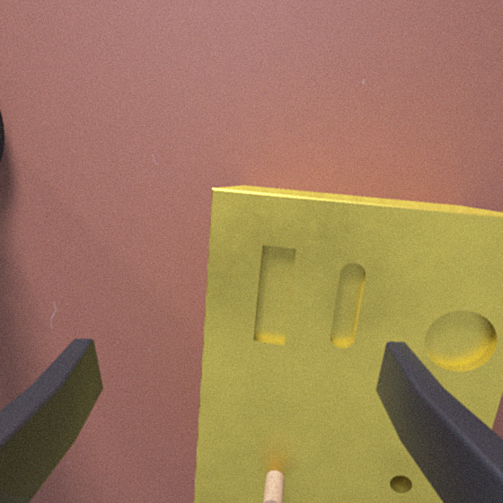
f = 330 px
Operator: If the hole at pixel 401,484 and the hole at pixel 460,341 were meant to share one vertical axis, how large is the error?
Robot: 2.8 in
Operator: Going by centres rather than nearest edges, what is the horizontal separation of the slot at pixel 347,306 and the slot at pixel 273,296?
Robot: 1.2 in
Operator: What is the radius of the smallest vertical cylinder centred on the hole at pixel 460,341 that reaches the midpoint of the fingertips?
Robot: 3.1 in
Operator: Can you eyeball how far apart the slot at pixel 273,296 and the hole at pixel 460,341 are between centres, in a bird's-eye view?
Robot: 2.9 in
